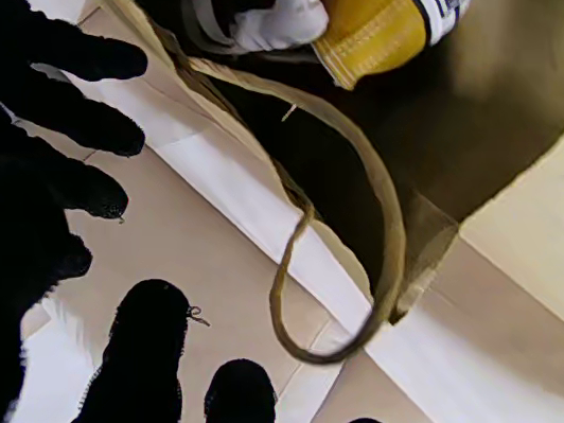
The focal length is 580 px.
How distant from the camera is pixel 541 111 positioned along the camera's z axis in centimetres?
26.5

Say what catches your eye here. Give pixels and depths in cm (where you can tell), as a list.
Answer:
- bag [498,78]: 28.1 cm
- handle [393,225]

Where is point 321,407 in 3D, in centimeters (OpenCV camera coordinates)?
(3.4, 18.5, 56.5)

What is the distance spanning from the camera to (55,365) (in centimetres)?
59.0

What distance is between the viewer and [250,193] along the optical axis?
646mm

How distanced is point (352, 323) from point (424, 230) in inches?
13.20

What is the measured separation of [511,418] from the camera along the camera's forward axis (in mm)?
551

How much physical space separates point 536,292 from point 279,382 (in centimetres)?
24.6

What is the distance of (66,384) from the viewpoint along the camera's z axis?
582mm

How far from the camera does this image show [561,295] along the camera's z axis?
418 millimetres

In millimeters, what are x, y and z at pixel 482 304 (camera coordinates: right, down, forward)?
(174, 84, 563)

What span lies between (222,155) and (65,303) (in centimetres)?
24.4

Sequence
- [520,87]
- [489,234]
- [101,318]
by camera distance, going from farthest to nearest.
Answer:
[101,318]
[489,234]
[520,87]

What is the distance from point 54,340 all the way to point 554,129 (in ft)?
1.72

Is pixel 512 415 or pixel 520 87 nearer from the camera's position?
pixel 520 87

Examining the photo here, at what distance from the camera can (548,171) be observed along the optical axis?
31.5 centimetres

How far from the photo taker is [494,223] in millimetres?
411
